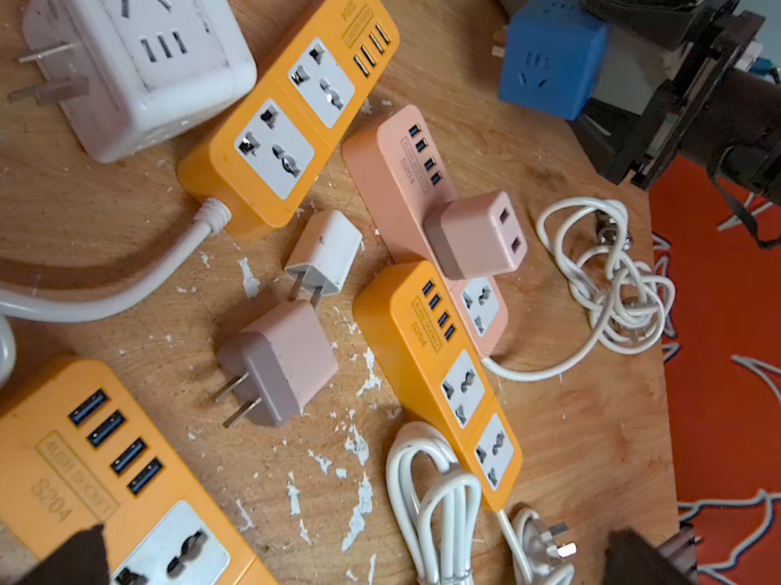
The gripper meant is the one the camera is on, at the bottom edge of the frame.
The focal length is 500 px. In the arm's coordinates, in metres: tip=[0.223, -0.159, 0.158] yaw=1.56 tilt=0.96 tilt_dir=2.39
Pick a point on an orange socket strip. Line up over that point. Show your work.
Orange socket strip: pixel (69, 462)
Where the gripper would land: (127, 469)
Error right in the image ≈ -0.018 m
Error up in the image ≈ 0.005 m
Image right, in the arm's axes = (cos(yaw), sin(yaw)) = (cos(1.56), sin(1.56)) = (0.011, 1.000)
Image up, in the arm's axes = (-sin(yaw), cos(yaw)) = (-1.000, 0.011)
Move = error right * image right + error up * image up = -0.018 * (0.011, 1.000) + 0.005 * (-1.000, 0.011) = (-0.005, -0.018) m
Target = tip + move = (0.223, -0.159) + (-0.005, -0.018) = (0.218, -0.177) m
Distance to move = sqrt((-0.005)^2 + (-0.018)^2) = 0.019 m
Lined up before moving (within 0.02 m)? 0.019 < 0.02, so yes
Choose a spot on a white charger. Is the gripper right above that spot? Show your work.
White charger: pixel (134, 39)
Where the gripper would land: (127, 469)
Error right in the image ≈ -0.017 m
Error up in the image ≈ 0.134 m
Image right, in the arm's axes = (cos(yaw), sin(yaw)) = (cos(1.56), sin(1.56)) = (0.011, 1.000)
Image up, in the arm's axes = (-sin(yaw), cos(yaw)) = (-1.000, 0.011)
Move = error right * image right + error up * image up = -0.017 * (0.011, 1.000) + 0.134 * (-1.000, 0.011) = (-0.134, -0.016) m
Target = tip + move = (0.223, -0.159) + (-0.134, -0.016) = (0.089, -0.175) m
Distance to move = sqrt((-0.134)^2 + (-0.016)^2) = 0.135 m
Lined up (within 0.02 m)? 0.135 >= 0.02, so no
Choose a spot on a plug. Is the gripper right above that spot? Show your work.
Plug: pixel (278, 360)
Where the gripper would land: (127, 469)
Error right in the image ≈ 0.065 m
Error up in the image ≈ 0.037 m
Image right, in the arm's axes = (cos(yaw), sin(yaw)) = (cos(1.56), sin(1.56)) = (0.011, 1.000)
Image up, in the arm's axes = (-sin(yaw), cos(yaw)) = (-1.000, 0.011)
Move = error right * image right + error up * image up = 0.065 * (0.011, 1.000) + 0.037 * (-1.000, 0.011) = (-0.036, 0.065) m
Target = tip + move = (0.223, -0.159) + (-0.036, 0.065) = (0.187, -0.094) m
Distance to move = sqrt((-0.036)^2 + 0.065^2) = 0.074 m
Lined up (within 0.02 m)? 0.074 >= 0.02, so no
